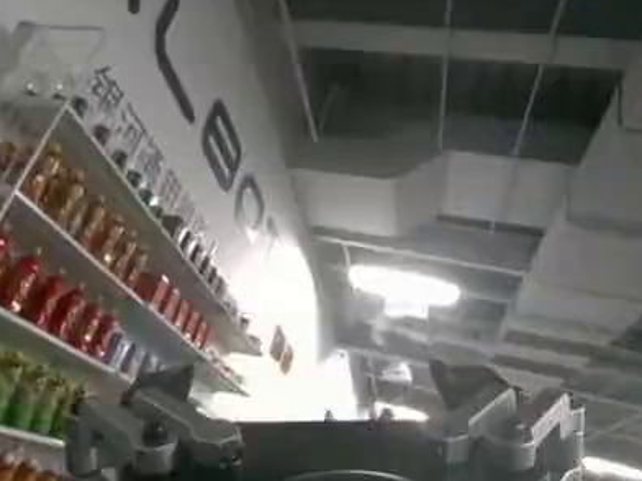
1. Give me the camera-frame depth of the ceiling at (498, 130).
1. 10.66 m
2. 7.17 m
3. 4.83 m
3. 4.83 m
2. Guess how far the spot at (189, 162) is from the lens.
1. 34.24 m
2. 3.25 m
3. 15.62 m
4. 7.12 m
2. 3.25 m
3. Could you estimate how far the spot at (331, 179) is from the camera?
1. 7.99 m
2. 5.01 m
2. 5.01 m
